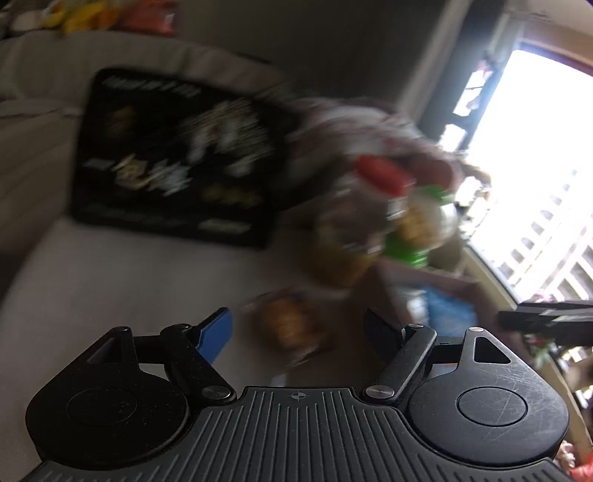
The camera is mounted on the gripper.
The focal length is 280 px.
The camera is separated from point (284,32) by 81.6 centimeters.
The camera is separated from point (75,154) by 19.8 centimeters.
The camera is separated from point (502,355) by 6.8 centimeters.
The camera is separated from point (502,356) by 6.8 centimeters.
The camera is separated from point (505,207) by 194.6 centimeters.
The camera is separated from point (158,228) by 25.9 centimeters.
